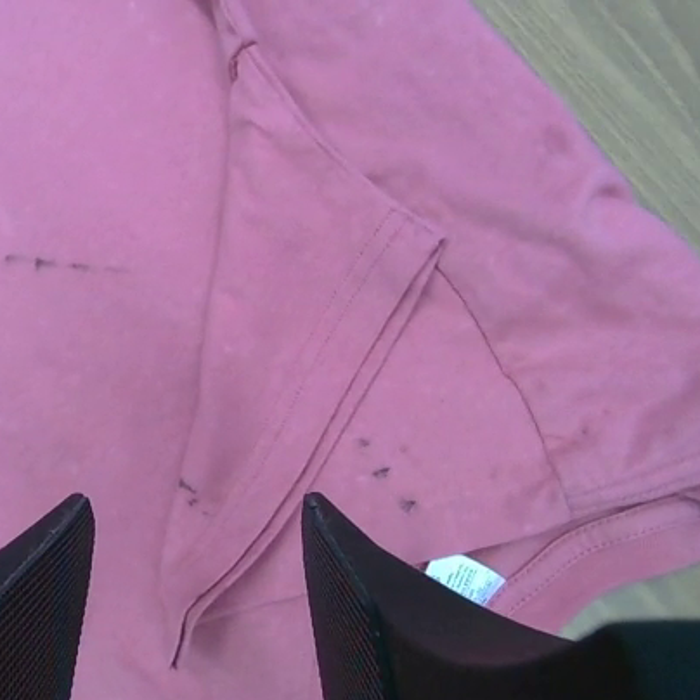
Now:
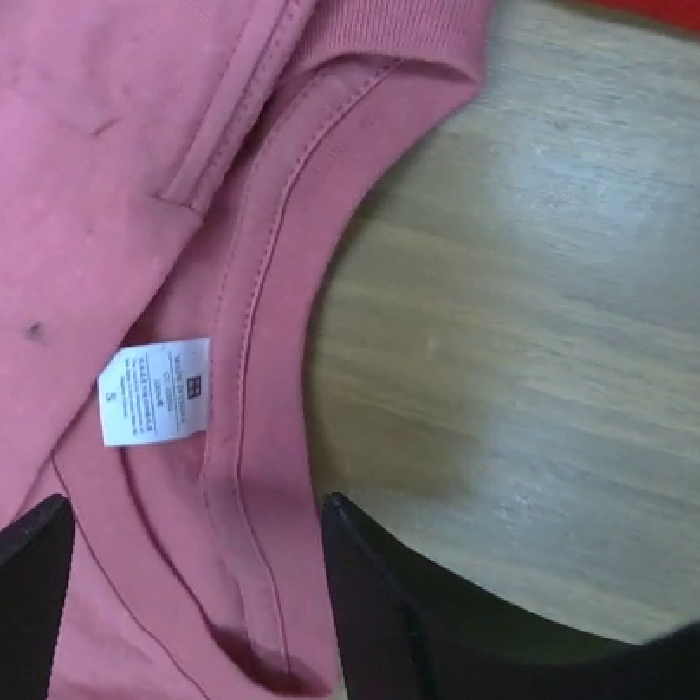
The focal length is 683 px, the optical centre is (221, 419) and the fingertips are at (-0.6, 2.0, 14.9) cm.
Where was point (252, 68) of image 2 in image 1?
[671, 480]
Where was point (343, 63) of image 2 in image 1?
[697, 503]
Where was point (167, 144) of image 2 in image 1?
[595, 478]
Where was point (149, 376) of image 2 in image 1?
[470, 584]
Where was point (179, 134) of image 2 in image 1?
[606, 479]
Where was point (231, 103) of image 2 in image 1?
[647, 486]
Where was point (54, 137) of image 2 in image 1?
[516, 416]
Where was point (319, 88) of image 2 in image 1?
[677, 506]
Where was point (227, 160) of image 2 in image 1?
[616, 508]
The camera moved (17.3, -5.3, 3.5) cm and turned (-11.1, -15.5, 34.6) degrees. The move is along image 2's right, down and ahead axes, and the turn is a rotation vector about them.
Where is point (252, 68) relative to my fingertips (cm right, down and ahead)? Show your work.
In image 1: (671, 480)
Lens distortion: small
Corrected for the turn = (671, 480) rotated by (11.1, 15.5, -34.6) degrees = (914, -66)
Disparity in x = 914 - 252 = 662 px
Pixels from centre = 914 - 221 = 693 px
Depth = (focal length * move right - pixels from centre * move ahead) / disparity = (683 * 17.3 - 693 * 3.5) / 662 = (11815.9 - 2425.5) / 662 = 9390.4 / 662 = 14.2 cm
Right of the camera = (x - centre x) * depth / focal length = (252 - 221) * 14.2 / 683 = 0.6 cm
Down from the camera = (y - centre y) * depth / focal length = (68 - 419) * 14.2 / 683 = -7.3 cm
Offset = (right, down, depth) - fingertips = (0.6, -7.3, 14.2) - (-0.6, 2.0, 14.9) = (1.2, -9.3, -0.7) cm
Would the fingertips close on that exact spot? no
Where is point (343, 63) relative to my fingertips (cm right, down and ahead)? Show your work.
In image 1: (697, 503)
Lens distortion: small
Corrected for the turn = (697, 503) rotated by (11.1, 15.5, -34.6) degrees = (967, -65)
Disparity in x = 967 - 343 = 624 px
Pixels from centre = 967 - 221 = 746 px
Depth = (focal length * move right - pixels from centre * move ahead) / disparity = (683 * 17.3 - 746 * 3.5) / 624 = (11815.9 - 2611) / 624 = 9204.9 / 624 = 14.8 cm
Right of the camera: about 2.7 cm
Down from the camera: about -7.9 cm
Offset = (right, down, depth) - fingertips = (2.7, -7.9, 14.8) - (-0.6, 2.0, 14.9) = (3.3, -9.9, -0.1) cm
Would the fingertips close on that exact spot? no
